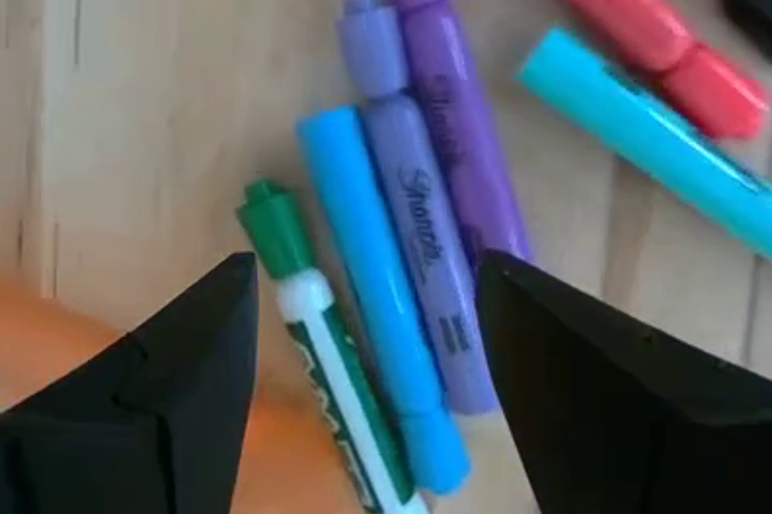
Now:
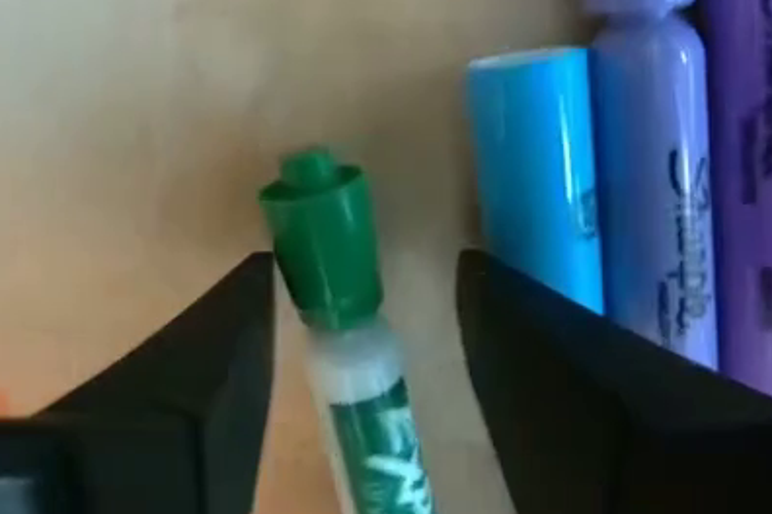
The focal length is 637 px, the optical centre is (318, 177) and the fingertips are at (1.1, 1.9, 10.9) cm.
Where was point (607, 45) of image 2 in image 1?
[370, 112]
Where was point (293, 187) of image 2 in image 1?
[252, 202]
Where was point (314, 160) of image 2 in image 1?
[261, 186]
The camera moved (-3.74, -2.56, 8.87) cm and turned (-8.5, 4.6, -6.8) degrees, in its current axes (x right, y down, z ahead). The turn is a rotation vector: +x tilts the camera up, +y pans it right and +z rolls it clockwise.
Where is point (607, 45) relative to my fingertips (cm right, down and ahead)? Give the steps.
Match in image 1: (370, 112)
Lens distortion: small
Corrected for the turn = (370, 112) rotated by (8.5, -4.6, 6.8) degrees = (333, 19)
Shift in x = 333 − 607 = -274 px
Pixels from centre = 333 − 318 = 15 px
Depth = (focal length × move right − pixels from centre × move ahead) ÷ shift = (637 × (-3.74) − 15 × 8.87) ÷ (-274) = (-2382.38 − 133.05) ÷ (-274) = -2515.43 ÷ (-274) = 9.2 cm
Right of the camera = (x − centre x) × depth ÷ focal length = (607 − 318) × 9.2 ÷ 637 = 4.2 cm
Down from the camera = (y − centre y) × depth ÷ focal length = (45 − 177) × 9.2 ÷ 637 = -1.9 cm
Offset = (right, down, depth) − fingertips = (4.2, -1.9, 9.2) − (1.1, 1.9, 10.9) = (3.1, -3.8, -1.7) cm
Between the fingers? no
